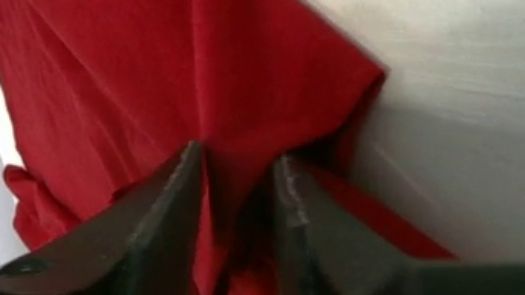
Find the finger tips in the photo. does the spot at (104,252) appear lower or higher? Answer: lower
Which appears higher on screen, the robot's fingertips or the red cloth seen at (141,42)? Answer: the red cloth seen at (141,42)
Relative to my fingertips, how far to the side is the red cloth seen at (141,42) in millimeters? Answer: 32 mm left
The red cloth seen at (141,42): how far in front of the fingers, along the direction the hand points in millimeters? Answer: approx. 50 mm
